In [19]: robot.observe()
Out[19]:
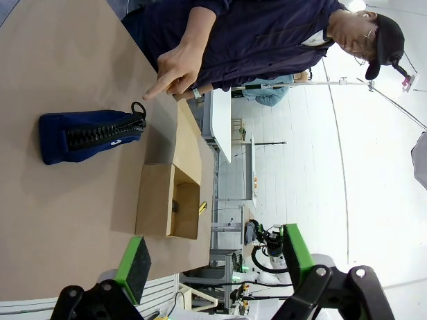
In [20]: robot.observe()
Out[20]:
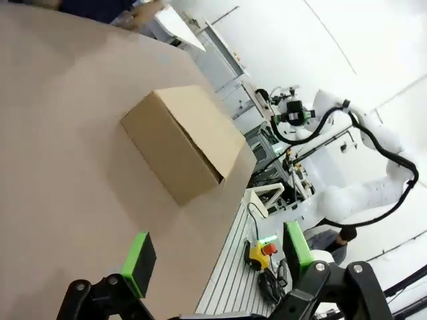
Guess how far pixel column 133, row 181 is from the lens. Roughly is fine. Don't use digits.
fourteen inches
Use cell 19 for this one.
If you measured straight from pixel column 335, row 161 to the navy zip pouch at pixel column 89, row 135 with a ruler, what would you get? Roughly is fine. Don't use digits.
one hundred seventy-eight inches
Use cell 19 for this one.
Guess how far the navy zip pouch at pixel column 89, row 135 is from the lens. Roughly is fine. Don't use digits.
thirteen inches
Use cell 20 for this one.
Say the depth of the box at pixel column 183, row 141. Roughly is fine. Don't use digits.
fifteen inches
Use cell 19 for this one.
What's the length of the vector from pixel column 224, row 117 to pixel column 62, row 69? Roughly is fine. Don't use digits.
fifty-four inches
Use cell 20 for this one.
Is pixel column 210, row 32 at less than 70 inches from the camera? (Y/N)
N
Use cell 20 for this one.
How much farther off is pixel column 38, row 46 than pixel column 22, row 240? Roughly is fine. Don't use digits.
five inches
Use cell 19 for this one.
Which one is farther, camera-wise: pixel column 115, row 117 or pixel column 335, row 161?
pixel column 335, row 161
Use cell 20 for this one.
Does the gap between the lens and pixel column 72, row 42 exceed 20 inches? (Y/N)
N
